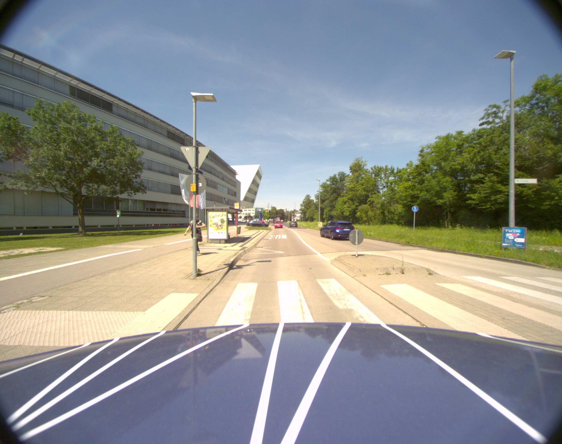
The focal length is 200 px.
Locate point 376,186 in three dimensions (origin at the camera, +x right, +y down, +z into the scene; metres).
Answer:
(20.34, -8.20, 42.55)

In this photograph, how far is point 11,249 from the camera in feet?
31.9

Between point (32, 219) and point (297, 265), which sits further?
point (32, 219)

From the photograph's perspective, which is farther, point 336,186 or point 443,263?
point 336,186

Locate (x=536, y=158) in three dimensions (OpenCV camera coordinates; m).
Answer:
(17.09, -4.38, 13.24)

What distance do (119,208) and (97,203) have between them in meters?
2.57

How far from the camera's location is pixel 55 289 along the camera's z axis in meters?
4.69

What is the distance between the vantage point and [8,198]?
65.2ft

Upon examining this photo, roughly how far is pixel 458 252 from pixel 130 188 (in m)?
24.8

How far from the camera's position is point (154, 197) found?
32259mm

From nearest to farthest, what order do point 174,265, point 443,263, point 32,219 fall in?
point 174,265, point 443,263, point 32,219

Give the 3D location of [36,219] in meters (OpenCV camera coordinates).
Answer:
(-26.61, -0.51, 21.34)

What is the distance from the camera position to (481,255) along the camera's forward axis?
880cm

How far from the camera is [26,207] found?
20808mm

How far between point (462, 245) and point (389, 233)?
625 centimetres

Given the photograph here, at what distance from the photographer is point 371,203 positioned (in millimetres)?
42822

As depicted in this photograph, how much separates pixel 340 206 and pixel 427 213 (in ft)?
80.9

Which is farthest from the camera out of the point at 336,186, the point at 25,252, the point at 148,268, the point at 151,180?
the point at 336,186

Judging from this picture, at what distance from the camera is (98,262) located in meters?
7.36

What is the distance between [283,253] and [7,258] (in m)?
11.2

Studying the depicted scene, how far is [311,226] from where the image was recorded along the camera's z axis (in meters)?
37.5

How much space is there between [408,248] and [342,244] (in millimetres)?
4167

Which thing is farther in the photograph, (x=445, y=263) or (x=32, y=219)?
(x=32, y=219)
